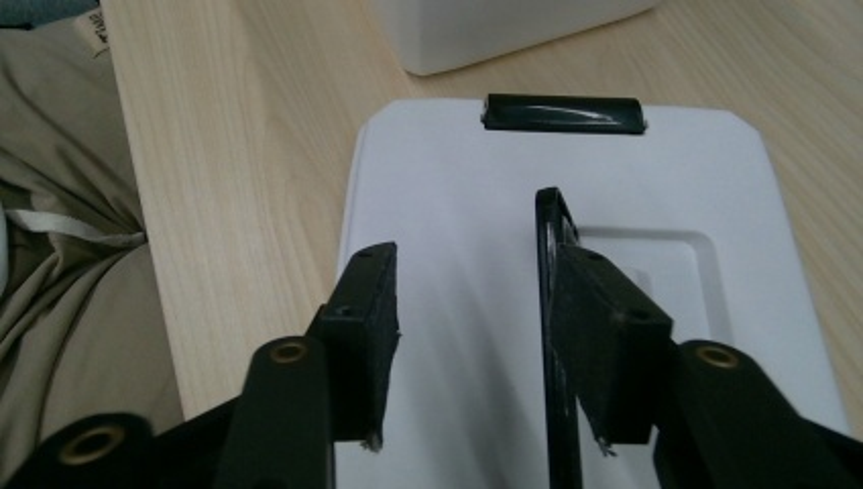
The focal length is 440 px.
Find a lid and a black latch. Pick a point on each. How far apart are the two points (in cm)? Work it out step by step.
Lid: at (458, 204), depth ~ 17.5 cm
Black latch: at (564, 113), depth ~ 18.6 cm
Gap in the image plane ~ 6.0 cm
Depth gap = 18.6 - 17.5 = 1.1 cm
Distance = sqrt(gap in the image plane**2 + depth gap**2) = sqrt(6.0**2 + 1.1**2) = 6.1 cm
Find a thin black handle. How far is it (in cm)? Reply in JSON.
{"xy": [550, 216], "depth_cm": 11.8}
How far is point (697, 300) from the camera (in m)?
0.17
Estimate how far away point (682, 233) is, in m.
0.17
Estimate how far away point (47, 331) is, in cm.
27.3
